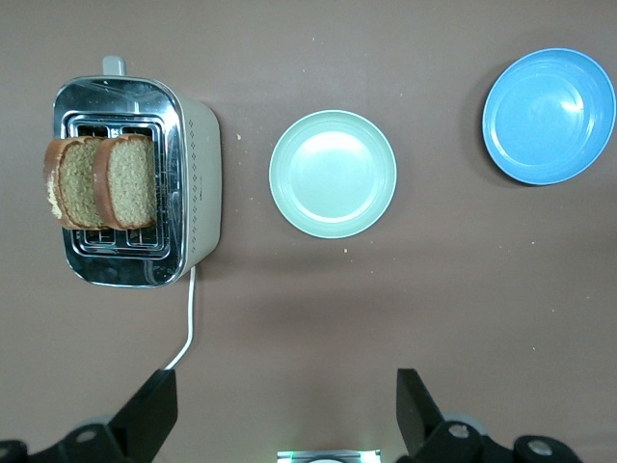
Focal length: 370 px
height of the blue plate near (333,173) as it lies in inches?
0.8
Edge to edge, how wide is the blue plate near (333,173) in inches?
7.8
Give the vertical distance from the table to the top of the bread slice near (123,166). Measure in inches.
9.2
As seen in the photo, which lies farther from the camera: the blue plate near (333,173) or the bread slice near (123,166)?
blue plate
